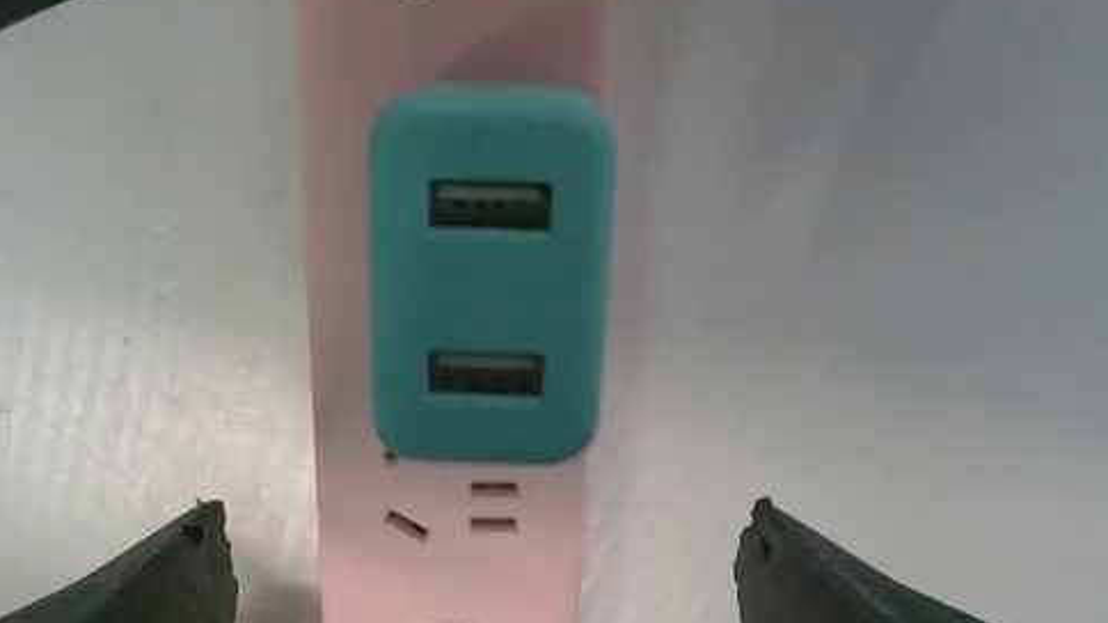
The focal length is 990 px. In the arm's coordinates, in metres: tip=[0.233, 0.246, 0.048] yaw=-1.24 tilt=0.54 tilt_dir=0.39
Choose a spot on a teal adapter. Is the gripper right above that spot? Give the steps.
Teal adapter: at (493, 156)
Spot straight below the gripper: (490, 489)
Offset right in the picture ≈ 0.001 m
Offset up in the picture ≈ 0.057 m
Picture right, in the arm's axes = (cos(yaw), sin(yaw)) = (cos(-1.24), sin(-1.24)) = (0.325, -0.946)
Picture up, in the arm's axes = (-sin(yaw), cos(yaw)) = (0.946, 0.325)
Move = offset right * picture right + offset up * picture up = 0.001 * (0.325, -0.946) + 0.057 * (0.946, 0.325) = (0.054, 0.018) m
Goal = tip + move = (0.233, 0.246) + (0.054, 0.018) = (0.287, 0.264) m
Distance to move = sqrt(0.054^2 + 0.018^2) = 0.057 m
Lined up (within 0.02 m)? 0.057 >= 0.02, so no
